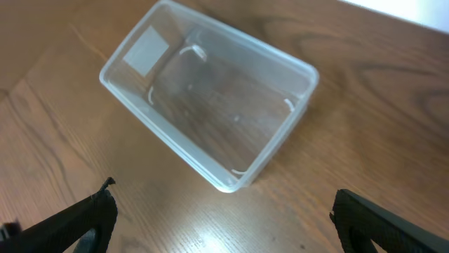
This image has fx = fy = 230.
> Is the fingertip distance to the container @ (x=215, y=90) shorter than 71 centimeters?
yep
